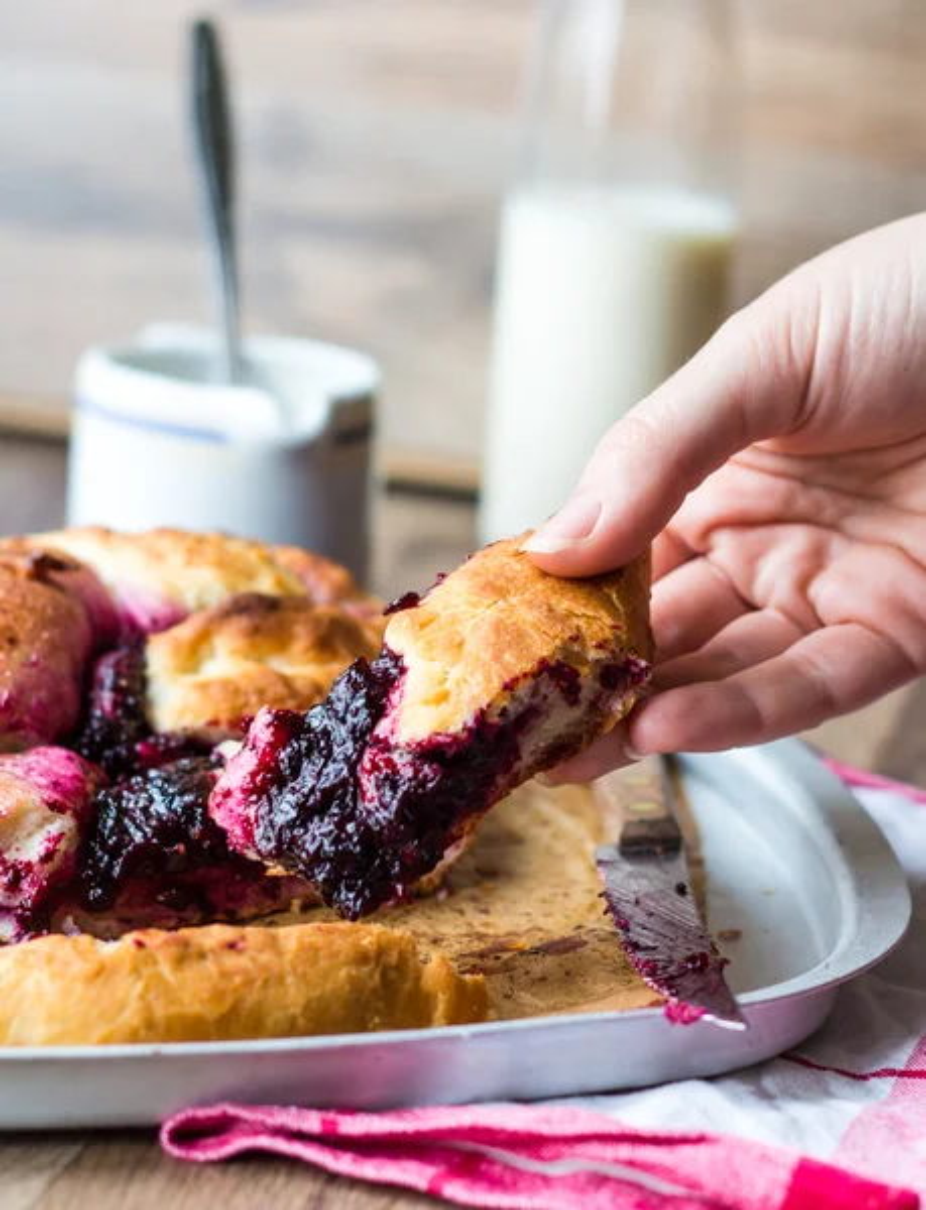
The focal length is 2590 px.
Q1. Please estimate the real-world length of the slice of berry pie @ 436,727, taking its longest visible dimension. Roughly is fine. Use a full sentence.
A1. The span of the slice of berry pie @ 436,727 along its longest direction is 90 mm.

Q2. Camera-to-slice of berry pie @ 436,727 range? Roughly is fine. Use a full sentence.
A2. The scene depth at the slice of berry pie @ 436,727 is 471 mm.

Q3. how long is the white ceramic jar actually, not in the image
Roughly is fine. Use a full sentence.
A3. A ruler laid along the white ceramic jar would read about 85 mm.

